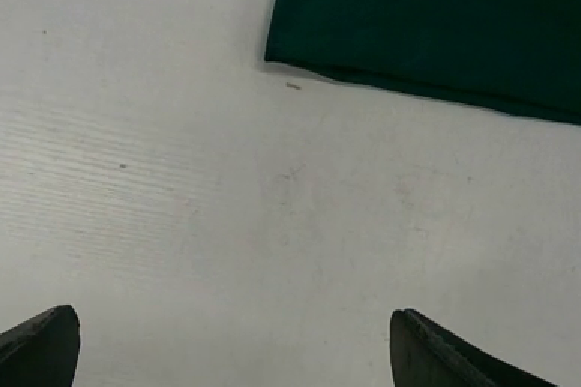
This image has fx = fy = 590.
<question>The dark green drape sideways from the fingers: how far? Round it.</question>
<answer>right by 22 cm</answer>
<question>Compute the distance along the gripper's forward axis from the finger tips to the dark green drape. Round it.</question>
<answer>32 cm</answer>
